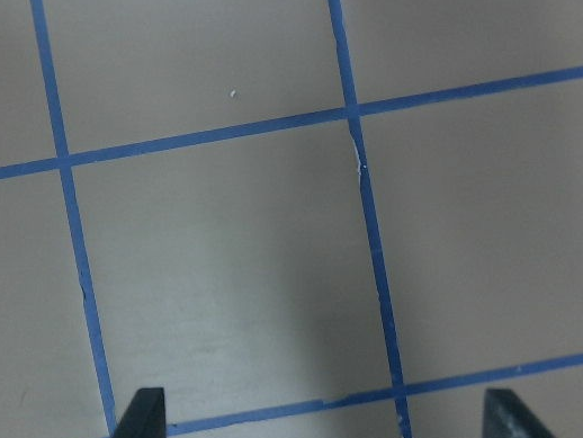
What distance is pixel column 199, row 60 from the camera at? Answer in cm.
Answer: 42.5 cm
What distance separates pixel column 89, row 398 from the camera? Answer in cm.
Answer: 43.4 cm
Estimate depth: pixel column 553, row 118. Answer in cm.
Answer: 43.5 cm
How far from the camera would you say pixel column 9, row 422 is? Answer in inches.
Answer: 17.0 in
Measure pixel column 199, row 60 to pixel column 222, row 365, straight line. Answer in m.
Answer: 0.253 m
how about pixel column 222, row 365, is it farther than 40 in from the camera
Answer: no
